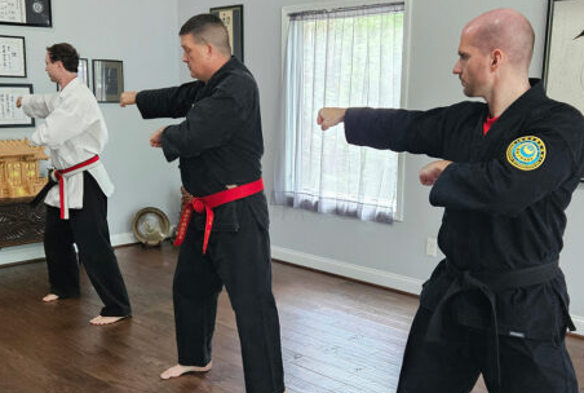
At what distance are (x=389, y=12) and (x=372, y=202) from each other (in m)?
1.28

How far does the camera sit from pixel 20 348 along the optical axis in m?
3.15

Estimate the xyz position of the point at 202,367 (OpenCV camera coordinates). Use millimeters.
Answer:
(-424, 807, 2894)

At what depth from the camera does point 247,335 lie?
2467 millimetres

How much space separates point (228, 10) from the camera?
506 cm

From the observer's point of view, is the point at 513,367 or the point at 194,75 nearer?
the point at 513,367

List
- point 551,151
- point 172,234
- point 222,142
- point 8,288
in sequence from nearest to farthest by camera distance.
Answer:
point 551,151 → point 222,142 → point 8,288 → point 172,234

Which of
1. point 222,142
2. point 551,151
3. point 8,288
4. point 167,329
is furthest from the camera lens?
point 8,288

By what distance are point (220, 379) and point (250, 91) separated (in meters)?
1.36

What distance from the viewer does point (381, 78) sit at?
13.4 ft

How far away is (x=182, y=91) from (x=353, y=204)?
2.02m

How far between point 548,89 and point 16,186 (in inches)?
142

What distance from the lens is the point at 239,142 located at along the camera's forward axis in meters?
2.41

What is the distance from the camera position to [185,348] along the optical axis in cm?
285

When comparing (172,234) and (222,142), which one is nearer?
(222,142)

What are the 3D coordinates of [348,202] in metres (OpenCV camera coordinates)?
(0.40, 0.04, 4.40)

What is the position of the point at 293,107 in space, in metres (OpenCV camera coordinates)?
(0.01, -0.68, 4.68)

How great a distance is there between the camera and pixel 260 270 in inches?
97.0

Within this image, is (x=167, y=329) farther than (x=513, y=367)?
Yes

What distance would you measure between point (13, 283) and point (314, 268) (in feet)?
7.12

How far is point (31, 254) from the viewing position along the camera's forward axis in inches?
192

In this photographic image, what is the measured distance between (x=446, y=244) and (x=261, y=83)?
3480mm

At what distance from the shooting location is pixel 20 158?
444cm
